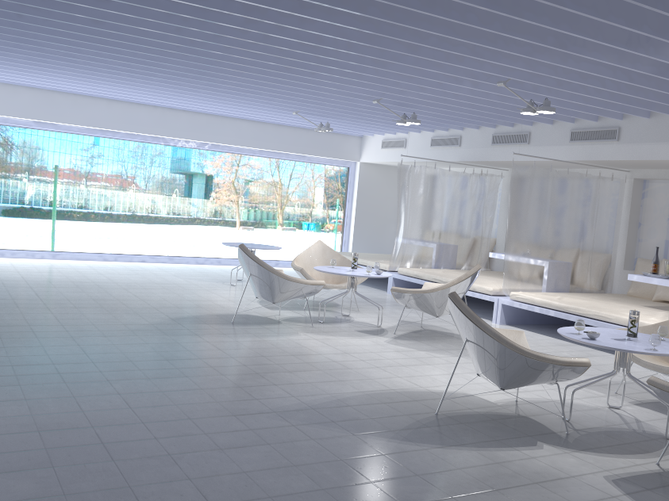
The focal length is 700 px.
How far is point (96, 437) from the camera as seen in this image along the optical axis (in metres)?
3.42

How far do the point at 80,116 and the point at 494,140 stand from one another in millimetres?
5999

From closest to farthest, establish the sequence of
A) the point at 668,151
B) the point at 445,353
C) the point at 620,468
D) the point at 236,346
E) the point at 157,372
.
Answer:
the point at 620,468, the point at 157,372, the point at 236,346, the point at 445,353, the point at 668,151

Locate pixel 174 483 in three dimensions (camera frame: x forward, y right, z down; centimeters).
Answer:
(296, -67, 97)

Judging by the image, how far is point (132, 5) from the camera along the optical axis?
5165mm

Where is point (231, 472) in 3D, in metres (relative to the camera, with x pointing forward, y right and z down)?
(3.13, -0.46, 0.98)

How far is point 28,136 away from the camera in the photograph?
11.7 metres

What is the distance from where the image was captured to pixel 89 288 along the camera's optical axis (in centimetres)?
808

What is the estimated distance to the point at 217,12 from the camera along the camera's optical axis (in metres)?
5.12

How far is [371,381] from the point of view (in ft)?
16.2

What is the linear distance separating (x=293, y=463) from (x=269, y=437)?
14.2 inches

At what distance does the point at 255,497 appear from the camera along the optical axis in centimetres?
289

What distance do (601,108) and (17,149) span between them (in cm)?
904

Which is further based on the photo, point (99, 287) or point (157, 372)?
point (99, 287)

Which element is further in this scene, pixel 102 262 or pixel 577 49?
pixel 102 262

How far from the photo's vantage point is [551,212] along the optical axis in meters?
8.35

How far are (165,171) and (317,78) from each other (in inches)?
253

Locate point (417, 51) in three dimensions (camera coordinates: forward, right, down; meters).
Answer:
(5.60, 0.67, -1.59)

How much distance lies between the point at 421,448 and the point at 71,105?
27.9ft

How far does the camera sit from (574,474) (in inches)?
136

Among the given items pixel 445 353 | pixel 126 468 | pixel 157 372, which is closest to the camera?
pixel 126 468

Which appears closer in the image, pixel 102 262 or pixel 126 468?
pixel 126 468

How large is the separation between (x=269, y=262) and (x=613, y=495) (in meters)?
9.41
